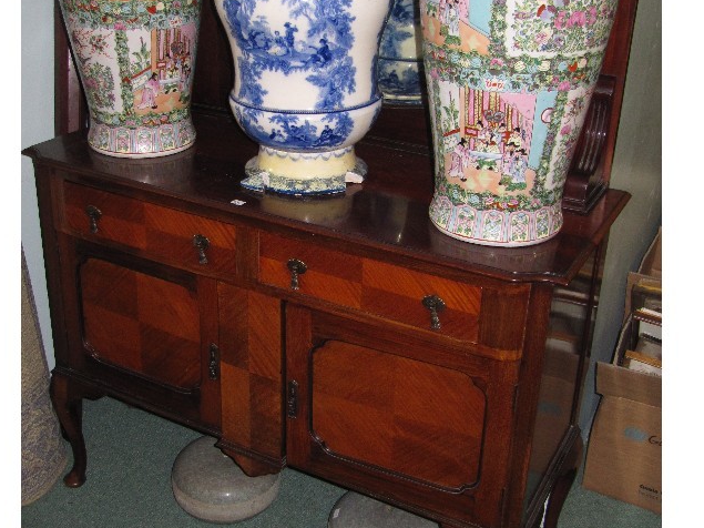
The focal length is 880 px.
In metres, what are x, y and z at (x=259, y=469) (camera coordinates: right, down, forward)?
(-0.20, 0.45, 1.93)

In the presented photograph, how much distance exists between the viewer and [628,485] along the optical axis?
2.30 metres

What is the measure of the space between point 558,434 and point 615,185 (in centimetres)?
60

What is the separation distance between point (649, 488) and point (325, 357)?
3.47ft

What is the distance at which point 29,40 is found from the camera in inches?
84.0

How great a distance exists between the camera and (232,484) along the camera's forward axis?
2179mm

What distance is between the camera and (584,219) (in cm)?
164

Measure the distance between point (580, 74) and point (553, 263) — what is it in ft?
1.02

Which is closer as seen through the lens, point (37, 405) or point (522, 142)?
point (522, 142)

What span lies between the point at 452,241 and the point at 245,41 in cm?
53

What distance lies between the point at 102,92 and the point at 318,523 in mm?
1170

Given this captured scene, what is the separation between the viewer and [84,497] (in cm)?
228

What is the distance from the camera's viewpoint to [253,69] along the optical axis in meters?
1.64

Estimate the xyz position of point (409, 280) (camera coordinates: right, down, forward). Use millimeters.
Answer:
(101, 28, 1542)

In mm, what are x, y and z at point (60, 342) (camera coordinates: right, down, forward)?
(-708, 190, 2129)

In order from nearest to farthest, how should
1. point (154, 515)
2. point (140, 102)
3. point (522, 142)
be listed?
1. point (522, 142)
2. point (140, 102)
3. point (154, 515)

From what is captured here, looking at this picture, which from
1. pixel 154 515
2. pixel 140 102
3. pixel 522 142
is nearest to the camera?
pixel 522 142

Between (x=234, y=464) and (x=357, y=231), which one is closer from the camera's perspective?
(x=357, y=231)

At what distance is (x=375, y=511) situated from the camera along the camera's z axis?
6.80ft

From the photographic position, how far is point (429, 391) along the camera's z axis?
5.36 ft

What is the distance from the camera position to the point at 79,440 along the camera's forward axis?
2.26 meters

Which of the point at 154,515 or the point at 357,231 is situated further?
the point at 154,515

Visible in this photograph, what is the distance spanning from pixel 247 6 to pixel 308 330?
613mm
